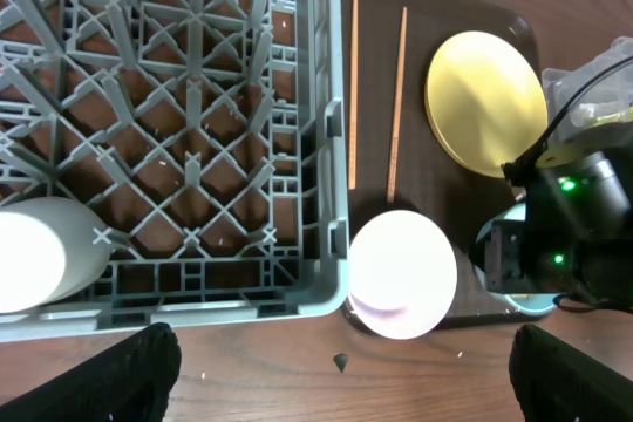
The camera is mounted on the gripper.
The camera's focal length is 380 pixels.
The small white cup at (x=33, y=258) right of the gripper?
No

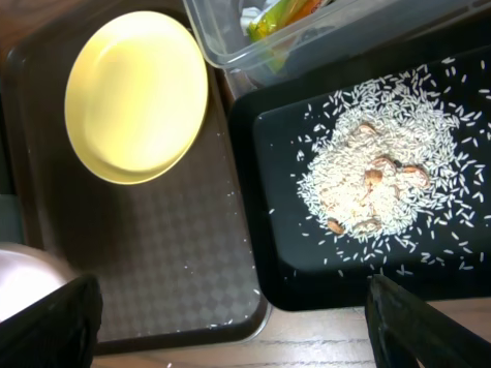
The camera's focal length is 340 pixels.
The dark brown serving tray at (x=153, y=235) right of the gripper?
No

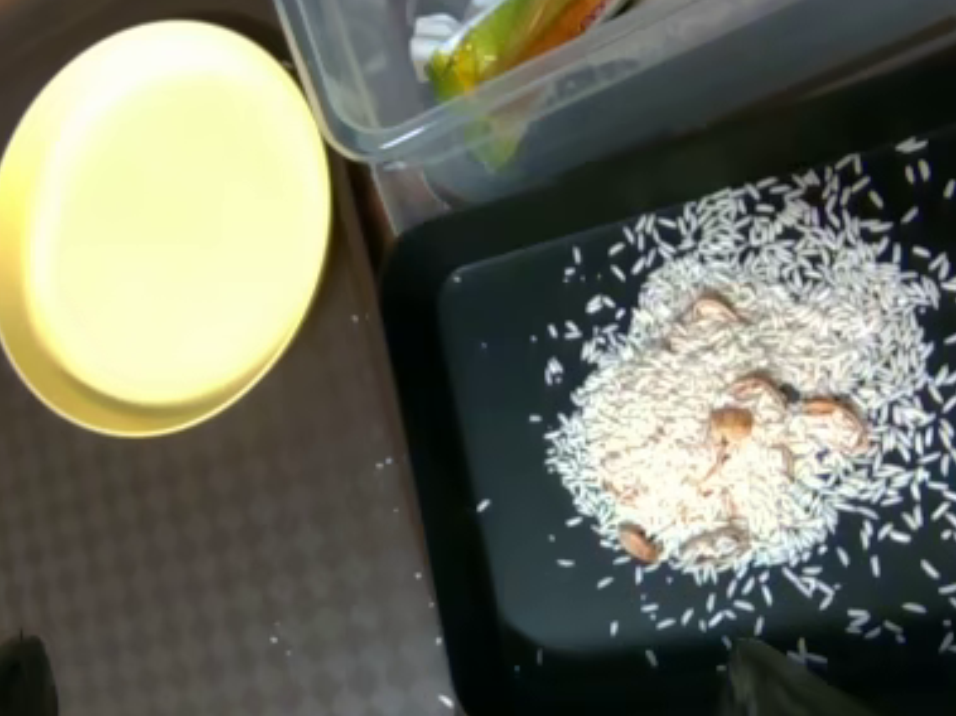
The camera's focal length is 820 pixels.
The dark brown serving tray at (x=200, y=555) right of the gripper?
No

